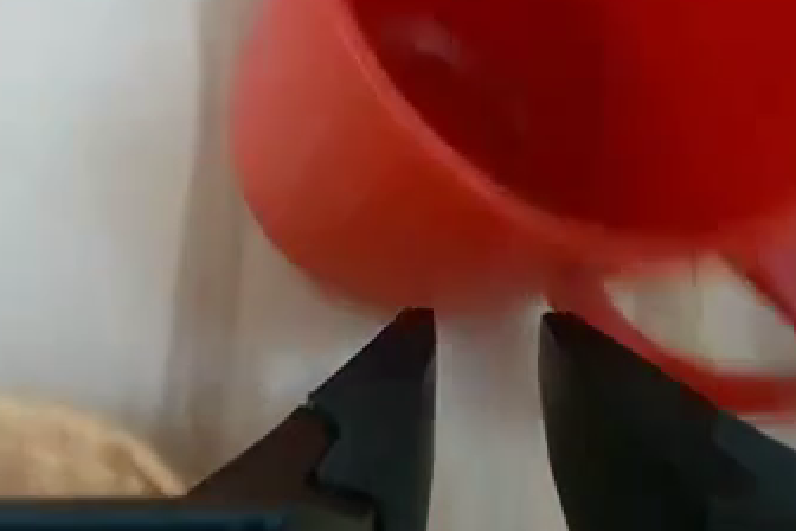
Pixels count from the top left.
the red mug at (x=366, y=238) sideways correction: 19 millimetres to the left
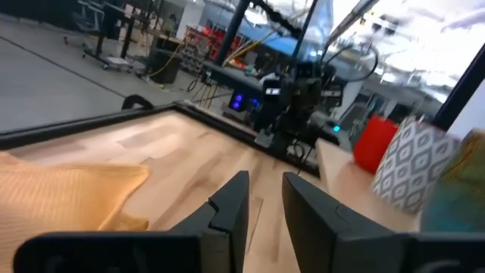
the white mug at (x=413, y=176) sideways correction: 207 millimetres to the right
